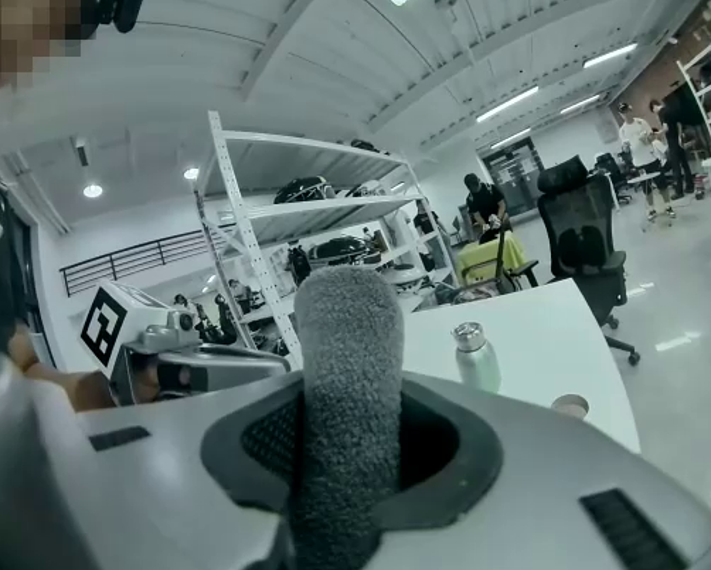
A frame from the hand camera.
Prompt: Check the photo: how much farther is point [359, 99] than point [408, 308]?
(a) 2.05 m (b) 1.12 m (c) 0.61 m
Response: c

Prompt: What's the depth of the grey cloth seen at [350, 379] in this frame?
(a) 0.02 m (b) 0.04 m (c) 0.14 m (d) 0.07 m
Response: d

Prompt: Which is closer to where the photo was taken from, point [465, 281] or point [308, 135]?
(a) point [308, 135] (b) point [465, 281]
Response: b

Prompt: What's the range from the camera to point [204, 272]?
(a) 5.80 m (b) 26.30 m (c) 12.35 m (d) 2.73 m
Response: a

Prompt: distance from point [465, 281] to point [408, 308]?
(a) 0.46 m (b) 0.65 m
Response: b

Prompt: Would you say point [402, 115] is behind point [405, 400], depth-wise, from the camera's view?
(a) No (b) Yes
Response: b

